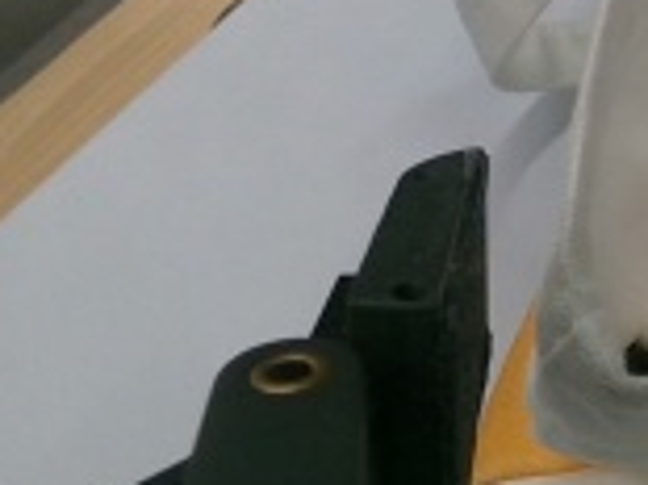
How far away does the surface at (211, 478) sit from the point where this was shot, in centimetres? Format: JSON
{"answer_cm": 6.2}

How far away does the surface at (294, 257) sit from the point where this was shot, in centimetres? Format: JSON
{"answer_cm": 30.5}

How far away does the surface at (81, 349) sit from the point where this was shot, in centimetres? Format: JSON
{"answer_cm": 32.2}

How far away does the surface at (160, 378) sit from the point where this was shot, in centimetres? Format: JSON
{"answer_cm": 30.1}

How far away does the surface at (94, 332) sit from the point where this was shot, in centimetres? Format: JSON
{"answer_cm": 32.4}

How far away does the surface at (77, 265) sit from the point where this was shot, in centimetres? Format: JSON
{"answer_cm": 34.6}

